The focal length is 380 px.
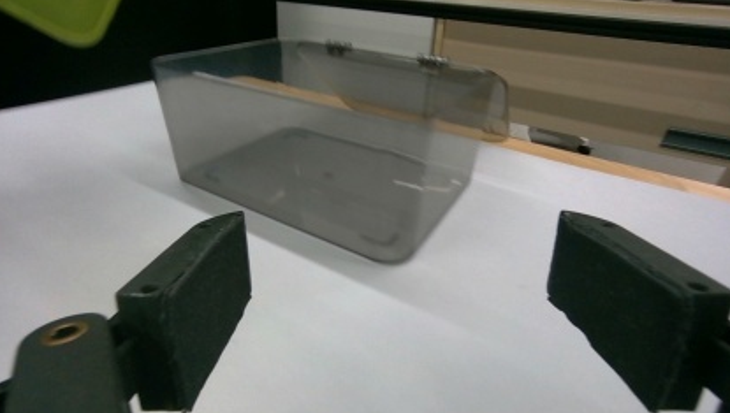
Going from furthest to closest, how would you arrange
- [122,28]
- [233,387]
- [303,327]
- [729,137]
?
[122,28] → [729,137] → [303,327] → [233,387]

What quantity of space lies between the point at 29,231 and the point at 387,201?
250mm

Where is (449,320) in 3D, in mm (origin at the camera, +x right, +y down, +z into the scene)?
(47, 64, 213)

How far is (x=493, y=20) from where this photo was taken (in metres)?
1.040

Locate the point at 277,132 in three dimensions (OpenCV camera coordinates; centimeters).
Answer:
(-5.6, -4.7, 24.3)

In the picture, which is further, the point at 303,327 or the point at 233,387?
the point at 303,327

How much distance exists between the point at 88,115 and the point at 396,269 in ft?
1.442

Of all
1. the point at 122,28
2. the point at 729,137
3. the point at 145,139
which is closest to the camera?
the point at 145,139

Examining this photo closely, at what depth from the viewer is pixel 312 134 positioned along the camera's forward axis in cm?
22.9

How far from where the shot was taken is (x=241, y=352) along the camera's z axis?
0.624 feet

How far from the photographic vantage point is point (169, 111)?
0.960ft

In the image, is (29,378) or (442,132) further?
(442,132)

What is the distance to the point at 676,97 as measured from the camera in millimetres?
1141

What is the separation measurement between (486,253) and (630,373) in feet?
0.635

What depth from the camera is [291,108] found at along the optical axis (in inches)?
8.98

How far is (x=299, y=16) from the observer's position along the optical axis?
5.404 feet

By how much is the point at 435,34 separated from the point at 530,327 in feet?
4.624

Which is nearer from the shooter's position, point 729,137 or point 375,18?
point 729,137

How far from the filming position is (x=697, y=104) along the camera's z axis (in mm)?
1120

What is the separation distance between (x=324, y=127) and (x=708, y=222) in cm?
32.6

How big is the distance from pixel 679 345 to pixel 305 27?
1817 millimetres

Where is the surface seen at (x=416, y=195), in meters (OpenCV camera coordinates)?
(0.030, -0.006, 0.227)

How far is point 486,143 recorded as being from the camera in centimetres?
43.7
